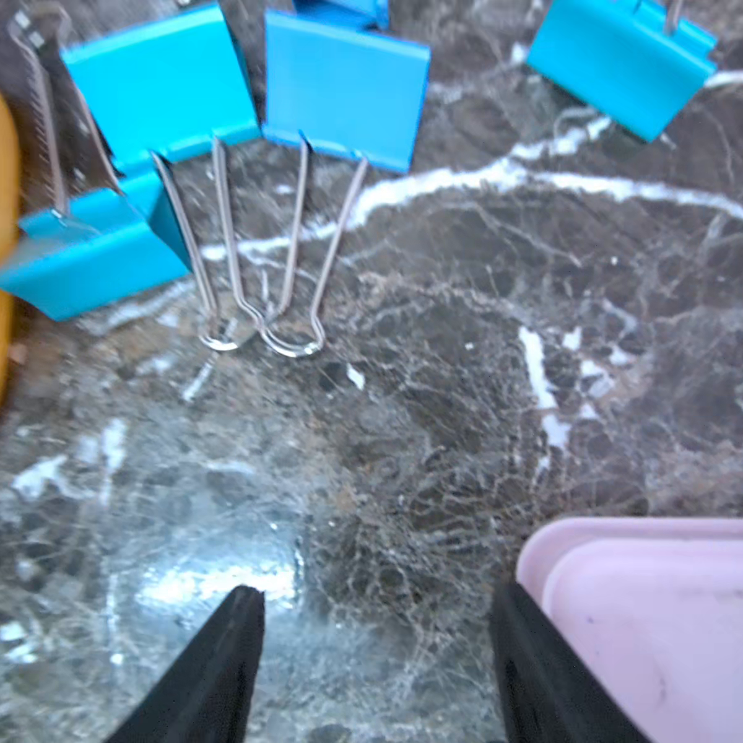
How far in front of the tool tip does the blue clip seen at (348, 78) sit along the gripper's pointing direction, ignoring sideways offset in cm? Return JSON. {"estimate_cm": 9}
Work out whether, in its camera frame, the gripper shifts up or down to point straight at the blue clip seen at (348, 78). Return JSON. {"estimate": "up"}
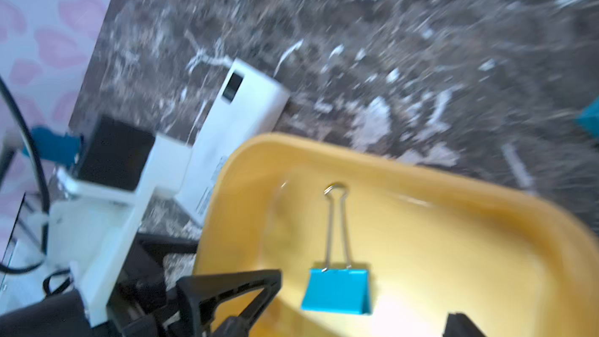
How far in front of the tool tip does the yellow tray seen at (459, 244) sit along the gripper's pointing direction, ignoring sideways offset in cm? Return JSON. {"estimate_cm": 10}
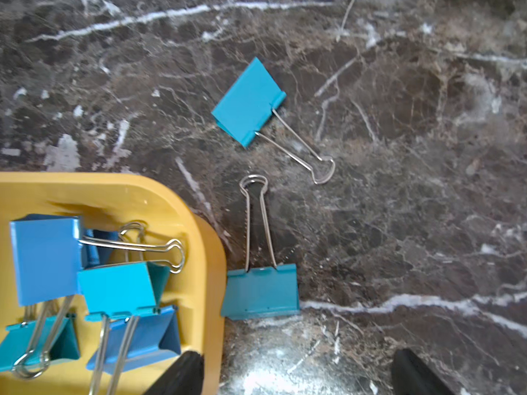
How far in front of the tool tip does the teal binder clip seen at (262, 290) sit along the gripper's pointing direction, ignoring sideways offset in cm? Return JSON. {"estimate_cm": 7}
